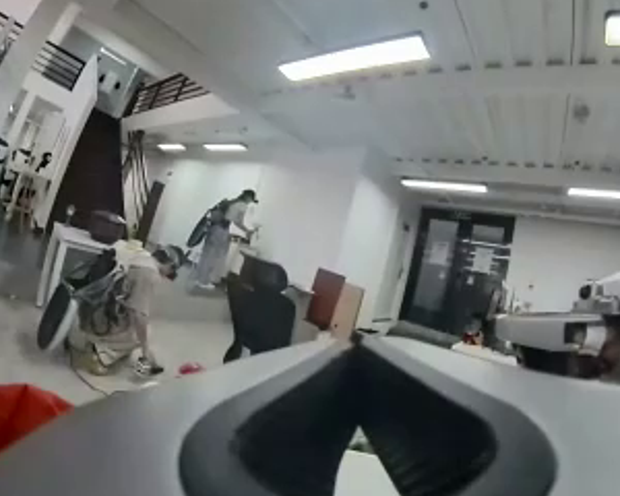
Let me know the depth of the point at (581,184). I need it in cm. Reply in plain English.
The point at (581,184) appears at a camera distance of 292.6 cm.

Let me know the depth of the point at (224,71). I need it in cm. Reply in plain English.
The point at (224,71) appears at a camera distance of 318.4 cm.

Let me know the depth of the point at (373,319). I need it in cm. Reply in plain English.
The point at (373,319) appears at a camera distance of 535.4 cm.

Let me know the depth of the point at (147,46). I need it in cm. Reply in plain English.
The point at (147,46) appears at a camera distance of 258.9 cm.

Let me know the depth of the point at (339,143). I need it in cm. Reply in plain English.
The point at (339,143) appears at a camera distance of 435.2 cm.

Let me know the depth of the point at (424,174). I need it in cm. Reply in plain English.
The point at (424,174) appears at a camera distance of 428.1 cm.

